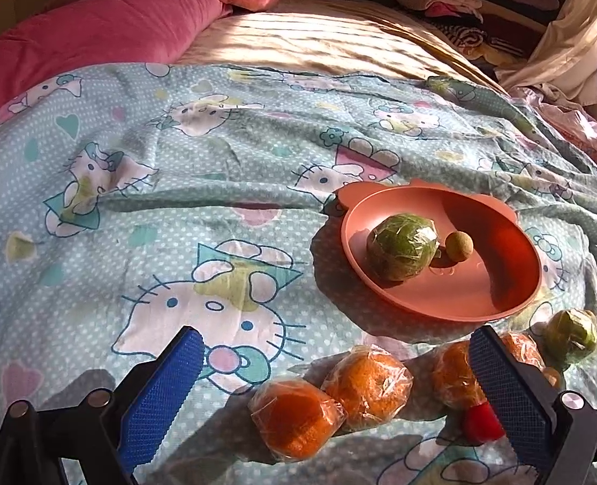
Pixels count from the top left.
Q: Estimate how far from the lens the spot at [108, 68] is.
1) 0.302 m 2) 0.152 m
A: 1) 0.302 m
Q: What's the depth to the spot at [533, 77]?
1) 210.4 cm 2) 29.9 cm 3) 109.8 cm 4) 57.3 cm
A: 3) 109.8 cm
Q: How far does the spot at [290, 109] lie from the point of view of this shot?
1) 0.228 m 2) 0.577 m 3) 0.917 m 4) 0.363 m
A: 4) 0.363 m
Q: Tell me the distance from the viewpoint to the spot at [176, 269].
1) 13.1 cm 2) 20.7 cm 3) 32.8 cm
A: 2) 20.7 cm
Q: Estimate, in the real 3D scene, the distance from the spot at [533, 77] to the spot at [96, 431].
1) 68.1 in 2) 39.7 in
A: 1) 68.1 in
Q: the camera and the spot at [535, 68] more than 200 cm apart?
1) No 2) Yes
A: 1) No
